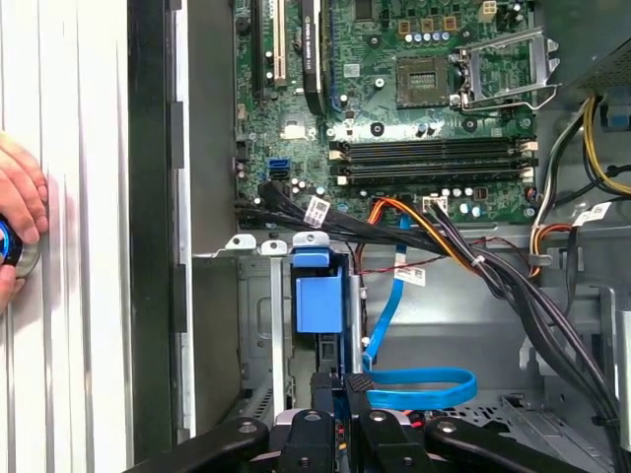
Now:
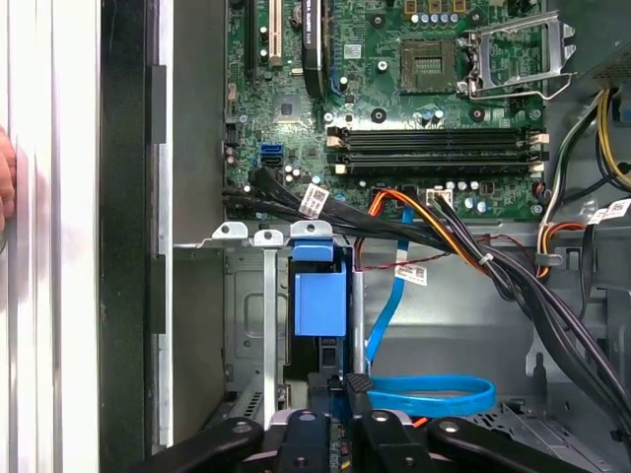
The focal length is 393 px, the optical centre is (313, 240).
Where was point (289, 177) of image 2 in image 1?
[295, 189]
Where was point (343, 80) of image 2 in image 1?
[343, 97]
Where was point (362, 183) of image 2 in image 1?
[363, 193]
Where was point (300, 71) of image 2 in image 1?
[303, 91]
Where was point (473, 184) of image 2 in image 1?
[467, 191]
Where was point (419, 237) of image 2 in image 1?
[415, 242]
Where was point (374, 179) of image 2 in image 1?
[374, 189]
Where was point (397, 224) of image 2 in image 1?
[395, 230]
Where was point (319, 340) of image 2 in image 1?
[319, 337]
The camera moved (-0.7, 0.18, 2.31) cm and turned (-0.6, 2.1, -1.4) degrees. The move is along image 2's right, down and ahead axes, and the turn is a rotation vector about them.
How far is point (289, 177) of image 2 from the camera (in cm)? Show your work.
Same point in image 1: (295, 189)
Lens distortion: small
Corrected for the turn = (295, 189) rotated by (0.6, -2.1, 1.4) degrees = (282, 184)
Shift in x = 282 - 289 = -7 px, too small to triangulate
Depth: about 29.7 cm
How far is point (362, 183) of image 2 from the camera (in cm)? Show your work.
Same point in image 1: (363, 193)
Lens distortion: small
Corrected for the turn = (363, 193) rotated by (0.6, -2.1, 1.4) degrees = (350, 190)
Shift in x = 350 - 362 = -12 px
Pixels from centre = 350 - 313 = 37 px
Depth = (focal length * move right - pixels from centre * move ahead) / shift = (393 * (-0.7) - 37 * 2.31) / (-12) = (-275.1 - 85.47) / (-12) = -360.57 / (-12) = 30.0 cm
